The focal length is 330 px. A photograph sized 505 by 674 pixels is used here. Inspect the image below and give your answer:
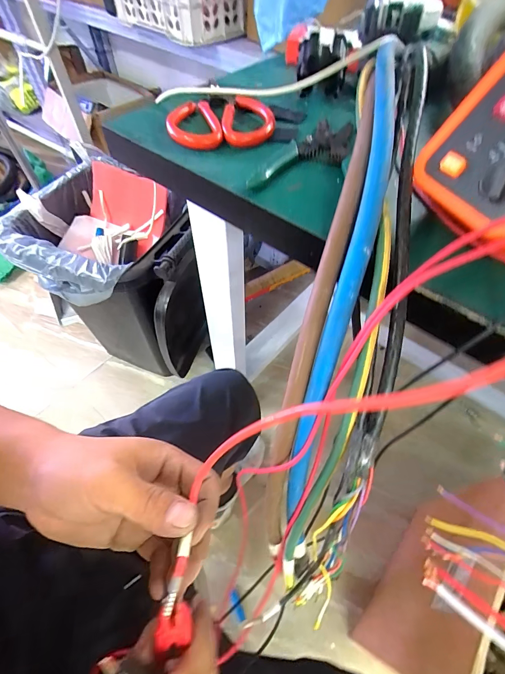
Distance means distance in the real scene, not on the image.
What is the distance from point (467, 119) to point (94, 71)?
2561 millimetres

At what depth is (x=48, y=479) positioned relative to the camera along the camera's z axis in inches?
8.08

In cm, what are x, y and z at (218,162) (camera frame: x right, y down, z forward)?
(-3.4, -17.3, 32.5)

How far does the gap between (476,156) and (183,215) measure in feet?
2.14

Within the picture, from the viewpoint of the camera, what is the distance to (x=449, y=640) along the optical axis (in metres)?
0.44

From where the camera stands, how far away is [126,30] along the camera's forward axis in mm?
1047

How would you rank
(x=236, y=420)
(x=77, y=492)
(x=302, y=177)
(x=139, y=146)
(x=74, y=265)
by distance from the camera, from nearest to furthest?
(x=77, y=492) → (x=302, y=177) → (x=139, y=146) → (x=236, y=420) → (x=74, y=265)

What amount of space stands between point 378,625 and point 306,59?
950 mm

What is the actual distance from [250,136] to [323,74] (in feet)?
0.36

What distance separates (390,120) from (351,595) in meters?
0.99

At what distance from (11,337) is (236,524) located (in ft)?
3.63

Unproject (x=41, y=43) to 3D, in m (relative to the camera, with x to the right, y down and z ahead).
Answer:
(-0.761, -1.059, 1.180)

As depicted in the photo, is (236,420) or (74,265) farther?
(74,265)

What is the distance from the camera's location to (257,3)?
0.64m

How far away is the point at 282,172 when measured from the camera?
1.027ft

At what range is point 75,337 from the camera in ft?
4.09

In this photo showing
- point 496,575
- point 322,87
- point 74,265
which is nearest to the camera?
point 496,575

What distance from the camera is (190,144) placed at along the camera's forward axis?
33.6cm

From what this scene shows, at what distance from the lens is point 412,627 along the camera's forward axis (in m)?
0.53

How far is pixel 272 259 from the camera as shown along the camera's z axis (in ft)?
4.21

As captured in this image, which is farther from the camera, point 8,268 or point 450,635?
point 8,268

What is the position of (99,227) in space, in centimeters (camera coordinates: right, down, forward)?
(-40.2, -28.7, 85.8)
